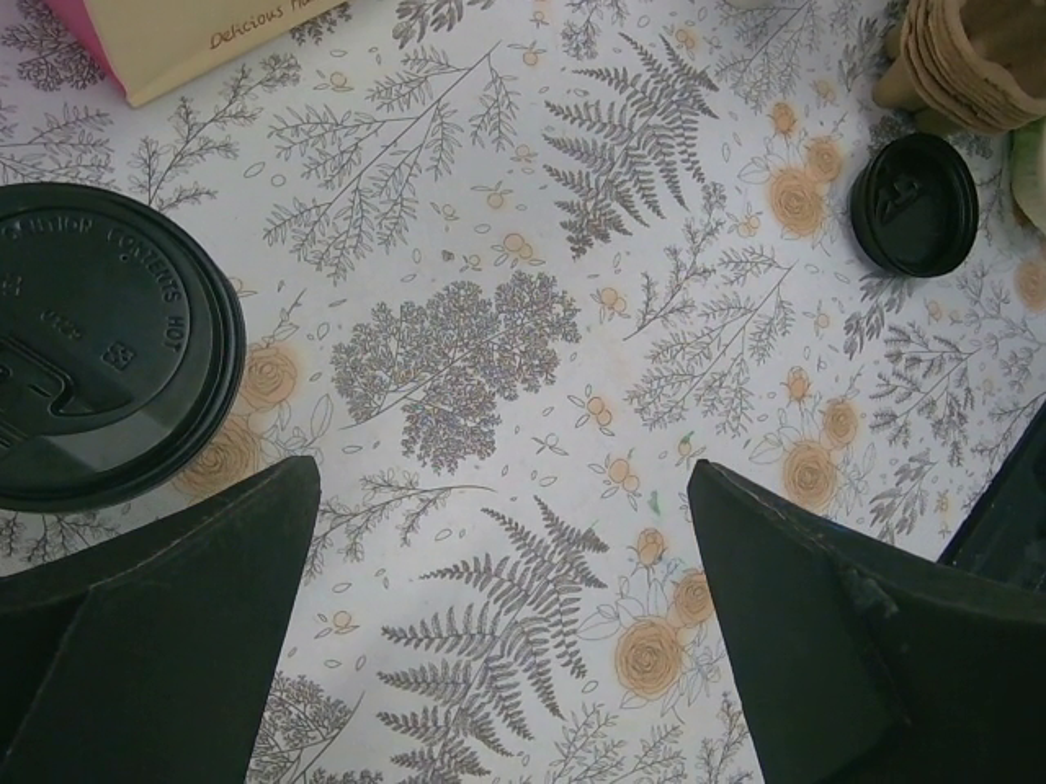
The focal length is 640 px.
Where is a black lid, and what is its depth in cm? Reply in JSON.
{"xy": [121, 319], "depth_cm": 16.9}
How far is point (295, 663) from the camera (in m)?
0.280
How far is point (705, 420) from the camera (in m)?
0.362
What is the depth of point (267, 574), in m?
0.120
